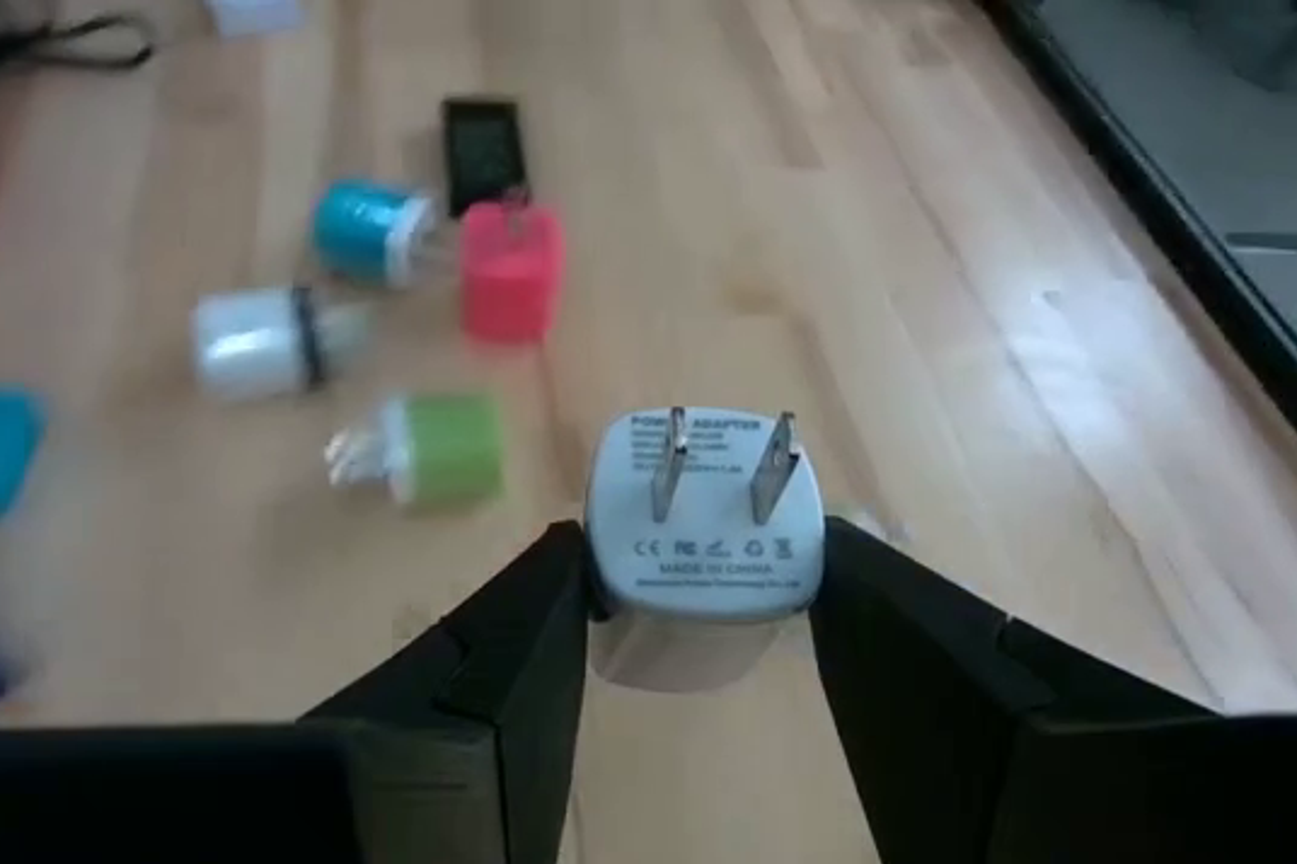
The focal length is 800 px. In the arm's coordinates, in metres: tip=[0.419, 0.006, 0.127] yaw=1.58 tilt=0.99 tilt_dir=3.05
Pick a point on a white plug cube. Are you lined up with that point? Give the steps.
White plug cube: at (700, 538)
Going straight down, the gripper lands at: (719, 564)
Error right in the image ≈ -0.004 m
Error up in the image ≈ -0.001 m
Image right, in the arm's axes = (cos(yaw), sin(yaw)) = (cos(1.58), sin(1.58)) = (-0.009, 1.000)
Image up, in the arm's axes = (-sin(yaw), cos(yaw)) = (-1.000, -0.009)
Move = error right · image right + error up · image up = -0.004 · (-0.009, 1.000) + (-0.001) · (-1.000, -0.009) = (0.001, -0.004) m
Target = tip + move = (0.419, 0.006) + (0.001, -0.004) = (0.420, 0.002) m
Distance to move = √(0.001² + (-0.004)²) = 0.004 m
Lined up (within 0.02 m)? 0.004 < 0.02, so yes
